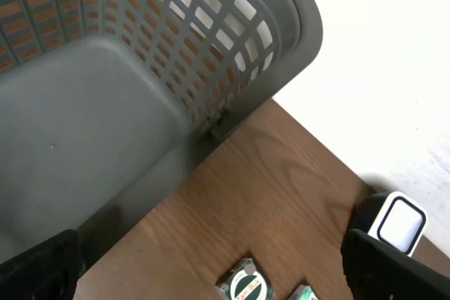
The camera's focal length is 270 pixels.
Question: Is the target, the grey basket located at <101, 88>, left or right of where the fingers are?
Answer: Left

